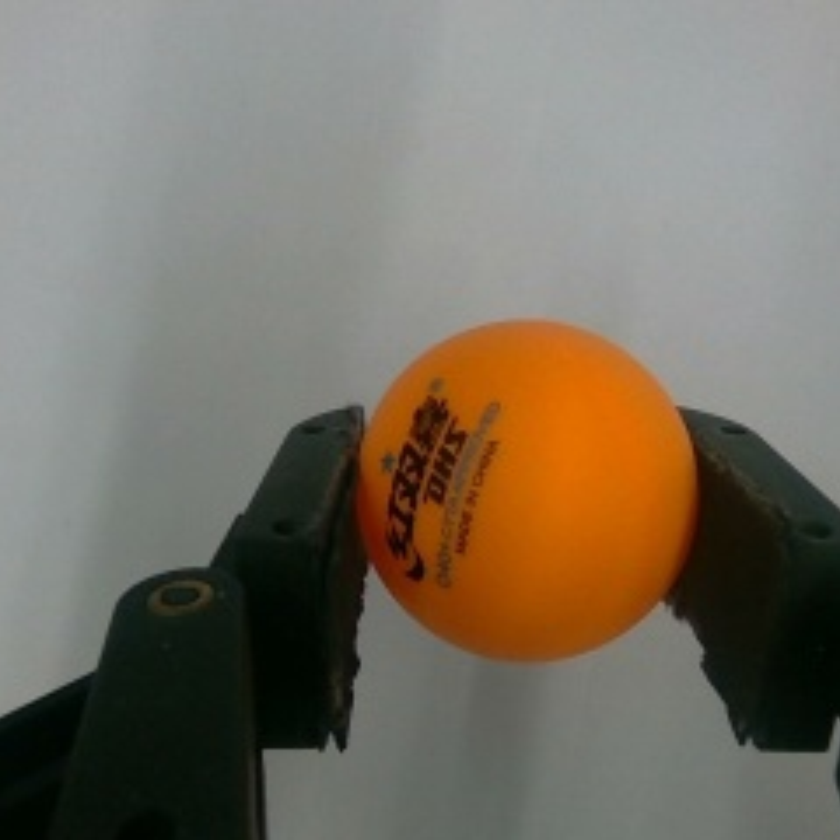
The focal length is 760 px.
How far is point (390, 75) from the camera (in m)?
0.18
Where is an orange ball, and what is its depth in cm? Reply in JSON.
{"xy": [526, 456], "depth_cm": 7.1}
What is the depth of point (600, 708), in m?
0.16
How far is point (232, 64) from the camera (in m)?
0.19
